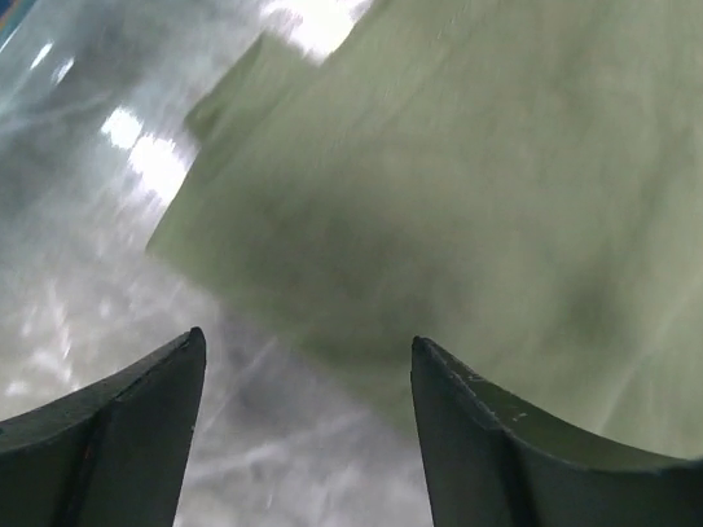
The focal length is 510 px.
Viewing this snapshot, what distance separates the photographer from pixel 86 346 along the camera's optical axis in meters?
0.16

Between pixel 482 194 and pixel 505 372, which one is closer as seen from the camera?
pixel 482 194

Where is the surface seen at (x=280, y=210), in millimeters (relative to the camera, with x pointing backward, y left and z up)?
(-156, 22, 16)

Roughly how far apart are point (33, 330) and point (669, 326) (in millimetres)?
218

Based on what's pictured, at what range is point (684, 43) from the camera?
0.15 metres

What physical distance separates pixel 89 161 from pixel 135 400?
85mm

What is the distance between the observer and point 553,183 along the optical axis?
0.16 metres

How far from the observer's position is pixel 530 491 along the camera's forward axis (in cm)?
6.3

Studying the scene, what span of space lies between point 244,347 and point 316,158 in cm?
6.7

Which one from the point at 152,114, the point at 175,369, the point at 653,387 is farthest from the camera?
the point at 653,387

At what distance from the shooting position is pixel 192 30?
138 millimetres

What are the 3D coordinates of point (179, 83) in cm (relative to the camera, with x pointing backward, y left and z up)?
(-14.2, 4.8, 5.1)

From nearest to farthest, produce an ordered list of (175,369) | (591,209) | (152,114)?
(175,369)
(152,114)
(591,209)

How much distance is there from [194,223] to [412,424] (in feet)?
0.34

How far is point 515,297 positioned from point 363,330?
53 millimetres

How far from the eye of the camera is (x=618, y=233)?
0.555ft

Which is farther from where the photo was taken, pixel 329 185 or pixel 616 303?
pixel 616 303

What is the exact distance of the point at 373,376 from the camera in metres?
0.18

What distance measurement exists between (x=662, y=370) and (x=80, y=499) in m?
0.19

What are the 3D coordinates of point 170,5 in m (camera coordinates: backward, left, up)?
(-0.136, 0.049, 0.069)

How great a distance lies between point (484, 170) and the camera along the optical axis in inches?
6.23

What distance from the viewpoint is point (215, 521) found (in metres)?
0.19

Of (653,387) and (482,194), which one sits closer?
(482,194)
